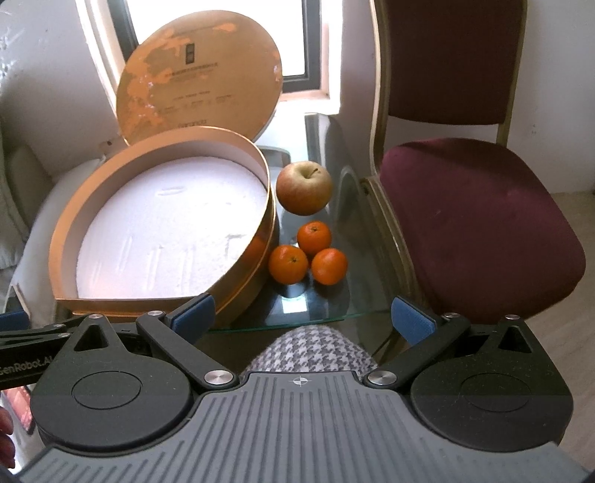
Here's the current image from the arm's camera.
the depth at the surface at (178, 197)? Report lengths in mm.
422 millimetres.
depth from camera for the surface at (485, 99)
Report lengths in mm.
453 millimetres.
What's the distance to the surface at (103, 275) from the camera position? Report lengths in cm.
34.0 centimetres.
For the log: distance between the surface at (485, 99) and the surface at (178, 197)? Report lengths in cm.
65.1 centimetres.
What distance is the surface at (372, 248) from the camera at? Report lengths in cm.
39.0 centimetres.
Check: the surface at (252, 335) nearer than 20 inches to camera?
Yes.
